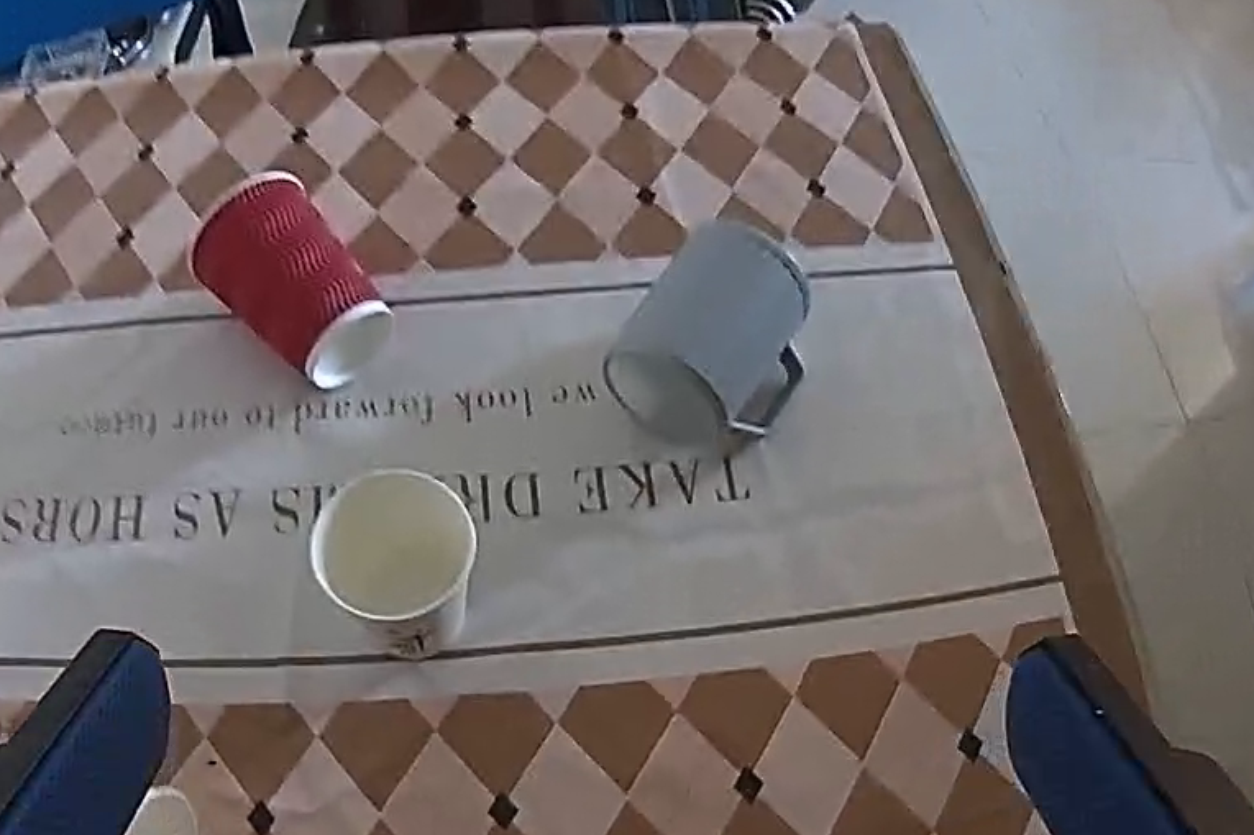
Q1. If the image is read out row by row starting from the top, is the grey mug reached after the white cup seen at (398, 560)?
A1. No.

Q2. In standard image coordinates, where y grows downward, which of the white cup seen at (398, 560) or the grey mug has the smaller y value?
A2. The grey mug.

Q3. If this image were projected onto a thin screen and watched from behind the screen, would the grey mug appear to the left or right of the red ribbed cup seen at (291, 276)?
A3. Left.

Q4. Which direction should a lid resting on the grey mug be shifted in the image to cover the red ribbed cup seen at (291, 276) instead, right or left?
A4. Left.

